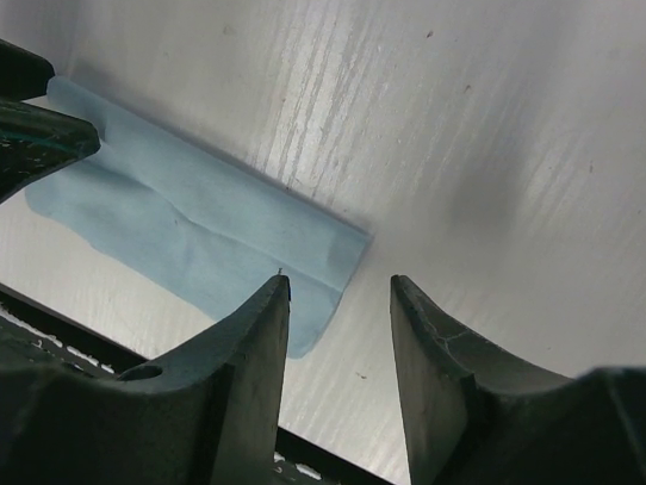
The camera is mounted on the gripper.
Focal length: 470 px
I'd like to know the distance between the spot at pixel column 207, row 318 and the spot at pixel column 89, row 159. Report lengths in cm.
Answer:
Approx. 8.3 cm
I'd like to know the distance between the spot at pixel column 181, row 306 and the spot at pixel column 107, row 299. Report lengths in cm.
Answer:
Approx. 3.9 cm
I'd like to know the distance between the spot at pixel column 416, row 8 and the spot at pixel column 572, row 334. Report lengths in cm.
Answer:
Approx. 12.1 cm
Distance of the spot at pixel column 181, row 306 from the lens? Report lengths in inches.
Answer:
Approx. 8.2 in
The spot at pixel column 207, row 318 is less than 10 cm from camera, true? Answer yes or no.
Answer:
No
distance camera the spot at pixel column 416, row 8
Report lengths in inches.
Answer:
Approx. 5.6 in
